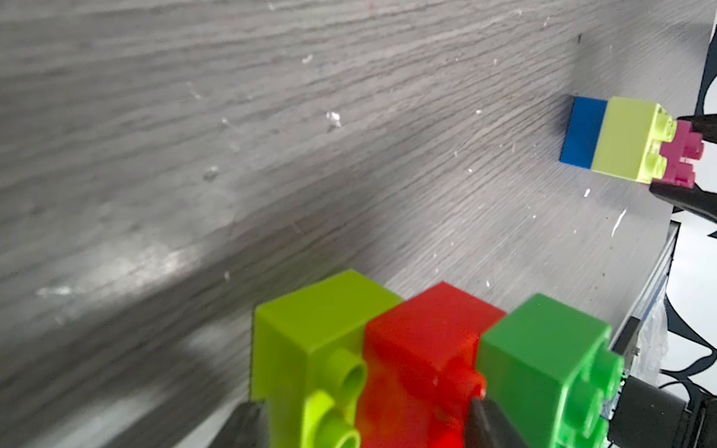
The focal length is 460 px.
**Question:** Please compare the spot at pixel (695, 253) and the green brick at (541, 349) and say which is nearer to the camera.
**Answer:** the green brick at (541, 349)

**Question:** Please compare the spot at pixel (215, 440) and the spot at pixel (378, 207) and say which is nearer to the camera.
**Answer:** the spot at pixel (215, 440)

**Question:** camera to the lime brick at (312, 342) distance pls
Use cm.
**Answer:** around 9.3 cm

**Question:** what depth is the spot at pixel (172, 288) at
Use cm.
**Answer:** around 8.8 cm

**Question:** How far off is the lime brick at (312, 342) from the green brick at (541, 349) in cm?
**Answer:** around 4.7 cm

**Question:** What depth does the camera see the spot at pixel (324, 185) at in cm?
**Answer:** around 10.7 cm

